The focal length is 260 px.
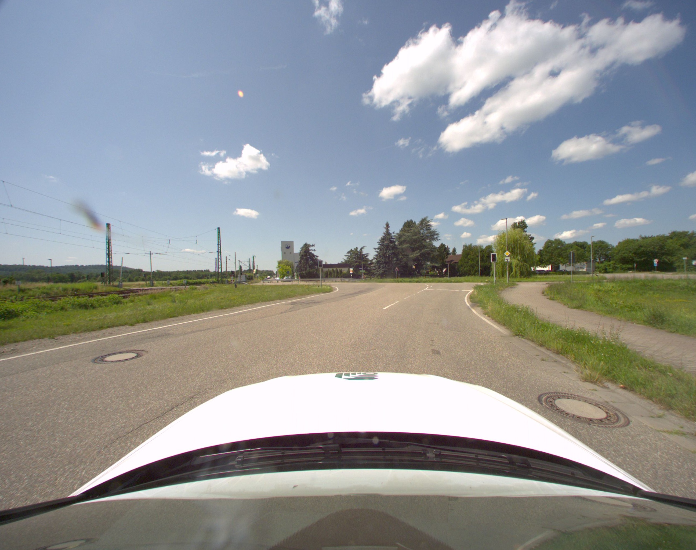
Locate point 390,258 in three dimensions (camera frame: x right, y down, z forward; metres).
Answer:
(9.38, -3.69, 65.37)

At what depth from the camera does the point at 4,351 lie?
17.3ft

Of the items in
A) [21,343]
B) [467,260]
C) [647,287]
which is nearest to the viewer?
[21,343]

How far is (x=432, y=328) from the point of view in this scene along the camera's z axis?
717 cm

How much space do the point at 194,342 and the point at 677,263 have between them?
99.4 m

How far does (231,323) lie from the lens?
7886 mm

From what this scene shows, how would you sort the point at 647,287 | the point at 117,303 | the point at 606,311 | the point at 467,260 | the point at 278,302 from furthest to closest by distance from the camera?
the point at 467,260 > the point at 647,287 > the point at 117,303 > the point at 278,302 > the point at 606,311

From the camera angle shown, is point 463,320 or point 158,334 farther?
point 463,320

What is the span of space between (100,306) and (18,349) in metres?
14.5

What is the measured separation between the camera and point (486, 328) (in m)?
7.25

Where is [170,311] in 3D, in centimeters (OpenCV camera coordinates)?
(-760, 156, 1085)

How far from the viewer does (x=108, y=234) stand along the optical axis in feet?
147

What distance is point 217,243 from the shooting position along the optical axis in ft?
162

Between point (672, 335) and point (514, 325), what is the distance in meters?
3.62

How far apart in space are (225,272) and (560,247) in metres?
81.7

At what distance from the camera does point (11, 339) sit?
6.34 m

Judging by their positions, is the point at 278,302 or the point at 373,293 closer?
the point at 278,302

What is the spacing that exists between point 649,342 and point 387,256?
5964 cm

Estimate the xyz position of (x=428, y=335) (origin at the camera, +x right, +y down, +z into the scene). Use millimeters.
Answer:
(1853, 1504, 6368)

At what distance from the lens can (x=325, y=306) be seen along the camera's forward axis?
11.9 metres

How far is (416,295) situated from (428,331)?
10428 mm

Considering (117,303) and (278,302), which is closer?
(278,302)

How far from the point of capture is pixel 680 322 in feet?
22.9
